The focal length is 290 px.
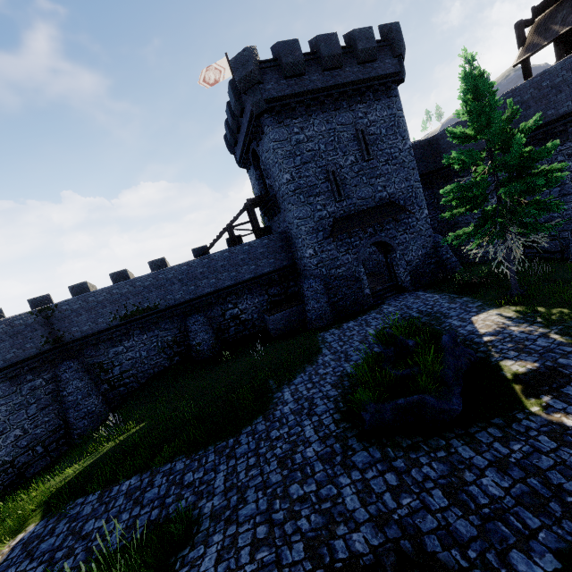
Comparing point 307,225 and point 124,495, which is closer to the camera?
point 124,495

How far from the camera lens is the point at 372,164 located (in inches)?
767

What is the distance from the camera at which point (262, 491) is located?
21.9 ft

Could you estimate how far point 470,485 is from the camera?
556 centimetres

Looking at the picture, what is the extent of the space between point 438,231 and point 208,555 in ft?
85.7

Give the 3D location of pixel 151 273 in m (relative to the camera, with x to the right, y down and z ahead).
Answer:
(-9.10, -0.82, 19.36)

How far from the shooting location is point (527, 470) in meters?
5.60

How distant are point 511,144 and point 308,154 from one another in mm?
10679

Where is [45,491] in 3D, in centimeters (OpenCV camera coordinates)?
(-833, 709, 989)

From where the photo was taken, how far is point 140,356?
20000mm

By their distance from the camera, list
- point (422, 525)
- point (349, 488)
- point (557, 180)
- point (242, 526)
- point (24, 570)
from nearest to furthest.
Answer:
point (422, 525) < point (242, 526) < point (349, 488) < point (24, 570) < point (557, 180)

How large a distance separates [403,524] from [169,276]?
60.3 feet

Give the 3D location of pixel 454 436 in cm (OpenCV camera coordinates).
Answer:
(399, 357, 677)

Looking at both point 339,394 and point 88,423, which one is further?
point 88,423

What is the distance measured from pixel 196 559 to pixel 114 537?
363cm

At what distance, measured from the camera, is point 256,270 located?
2112cm

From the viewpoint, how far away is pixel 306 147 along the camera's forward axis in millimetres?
18281

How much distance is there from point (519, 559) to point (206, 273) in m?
19.0

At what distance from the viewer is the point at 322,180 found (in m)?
18.7

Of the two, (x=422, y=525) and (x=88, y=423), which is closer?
(x=422, y=525)

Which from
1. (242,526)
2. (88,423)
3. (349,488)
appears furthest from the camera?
(88,423)

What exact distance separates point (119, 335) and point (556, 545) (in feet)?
71.4

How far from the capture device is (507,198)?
12.3m
